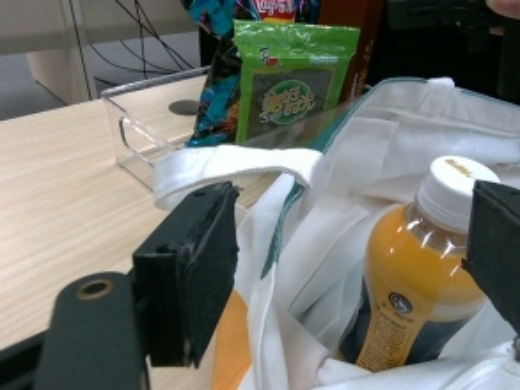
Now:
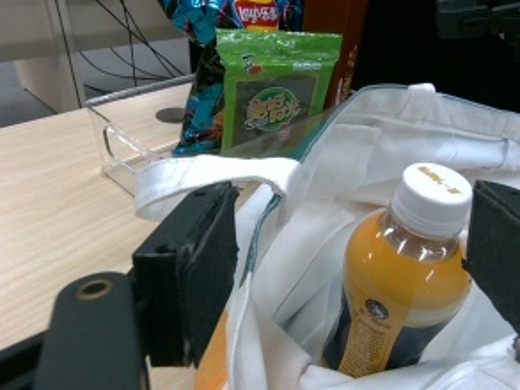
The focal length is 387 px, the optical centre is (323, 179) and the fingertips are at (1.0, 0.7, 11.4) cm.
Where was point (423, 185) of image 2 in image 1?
[451, 178]
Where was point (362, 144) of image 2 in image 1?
[379, 138]
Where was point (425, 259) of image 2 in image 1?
[450, 253]
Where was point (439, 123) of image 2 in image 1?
[457, 118]
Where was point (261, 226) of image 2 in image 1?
[285, 216]
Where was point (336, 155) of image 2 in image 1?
[353, 148]
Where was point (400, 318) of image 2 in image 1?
[424, 312]
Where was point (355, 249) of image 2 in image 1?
[378, 241]
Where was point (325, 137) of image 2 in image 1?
[346, 129]
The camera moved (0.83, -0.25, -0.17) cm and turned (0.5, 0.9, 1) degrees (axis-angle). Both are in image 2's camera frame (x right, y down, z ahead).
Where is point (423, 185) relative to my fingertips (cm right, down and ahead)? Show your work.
In image 1: (451, 178)
Lens distortion: small
With the camera's turn undone = (451, 178) rotated by (-0.5, -0.9, -1) degrees = (444, 179)
Disparity in x = 444 - 423 = 21 px
Pixels from centre = 444 - 323 = 121 px
Depth = (focal length * move right - pixels from centre * move ahead) / disparity = (387 * 0.83 - 121 * (-0.17)) / 21 = (321.21 - (-20.57)) / 21 = 341.78 / 21 = 16.3 cm
Right of the camera = (x - centre x) * depth / focal length = (423 - 323) * 16.3 / 387 = 4.2 cm
Down from the camera = (y - centre y) * depth / focal length = (185 - 179) * 16.3 / 387 = 0.3 cm
From the fingertips = (right, down, depth) - fingertips = (4.2, 0.3, 16.3) - (1.0, 0.7, 11.4) = (3.2, -0.4, 4.9) cm
Between the fingers? no
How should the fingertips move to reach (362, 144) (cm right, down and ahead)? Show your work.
In image 1: (379, 138)
Lens distortion: small
With the camera's turn undone = (379, 138) rotated by (-0.5, -0.9, -1) degrees = (372, 141)
Disparity in x = 372 - 362 = 10 px
Pixels from centre = 372 - 323 = 49 px
Depth = (focal length * move right - pixels from centre * move ahead) / disparity = (387 * 0.83 - 49 * (-0.17)) / 10 = (321.21 - (-8.33)) / 10 = 329.54 / 10 = 33.0 cm
Right of the camera = (x - centre x) * depth / focal length = (362 - 323) * 33.0 / 387 = 3.3 cm
Down from the camera = (y - centre y) * depth / focal length = (144 - 179) * 33.0 / 387 = -3.0 cm
From the fingertips = (right, down, depth) - fingertips = (3.3, -3.0, 33.0) - (1.0, 0.7, 11.4) = (2.3, -3.7, 21.6) cm
Between the fingers? no
